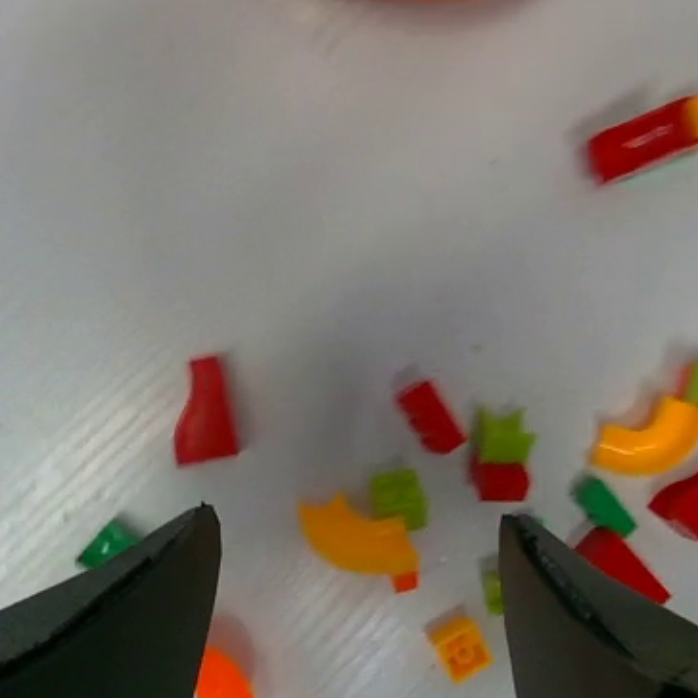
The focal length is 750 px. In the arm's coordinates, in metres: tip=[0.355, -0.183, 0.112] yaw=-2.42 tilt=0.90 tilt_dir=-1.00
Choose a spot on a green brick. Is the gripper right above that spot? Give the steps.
Green brick: pixel (591, 491)
Going straight down, the gripper lands at: (316, 491)
Error right in the image ≈ 0.095 m
Error up in the image ≈ 0.000 m
Image right, in the arm's axes = (cos(yaw), sin(yaw)) = (cos(-2.42), sin(-2.42)) = (-0.751, -0.661)
Image up, in the arm's axes = (-sin(yaw), cos(yaw)) = (0.661, -0.751)
Move = error right × image right + error up × image up = 0.095 × (-0.751, -0.661) + 0.000 × (0.661, -0.751) = (-0.071, -0.063) m
Target = tip + move = (0.355, -0.183) + (-0.071, -0.063) = (0.284, -0.246) m
Length of the move = √((-0.071)² + (-0.063)²) = 0.095 m
Lined up (within 0.02 m)? 0.095 ≥ 0.02, so no
